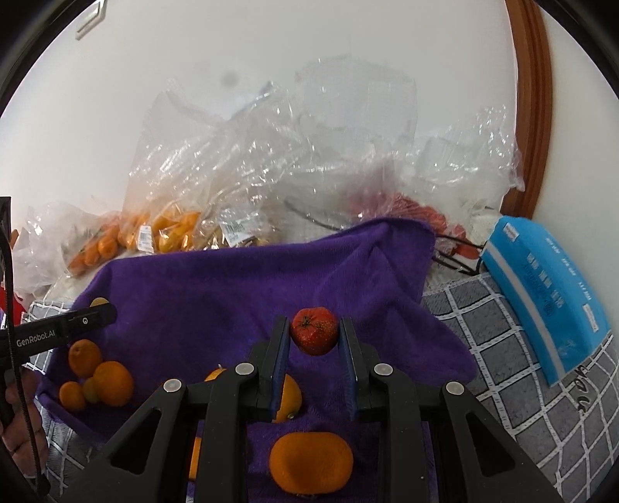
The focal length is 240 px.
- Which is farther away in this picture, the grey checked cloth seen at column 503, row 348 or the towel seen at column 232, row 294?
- the towel
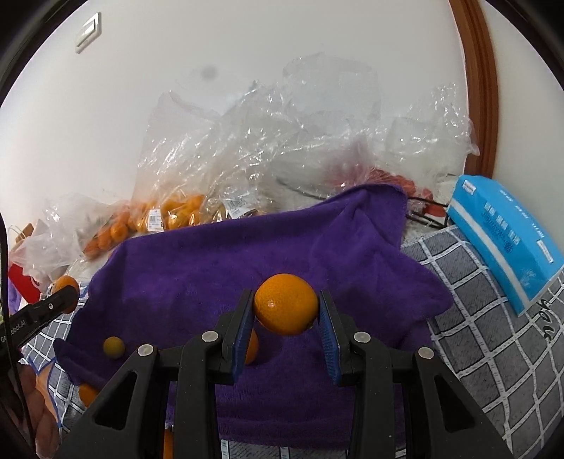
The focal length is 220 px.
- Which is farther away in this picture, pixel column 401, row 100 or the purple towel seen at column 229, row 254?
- pixel column 401, row 100
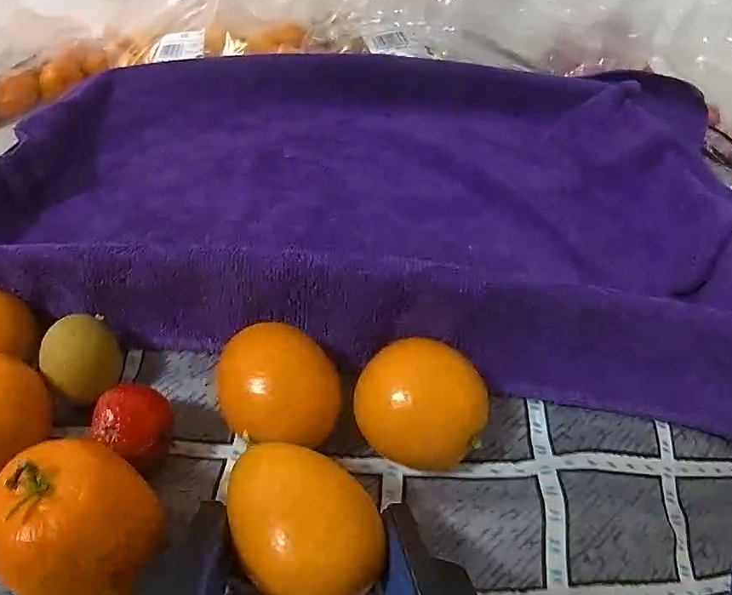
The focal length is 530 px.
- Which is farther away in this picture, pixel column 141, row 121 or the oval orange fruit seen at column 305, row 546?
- pixel column 141, row 121
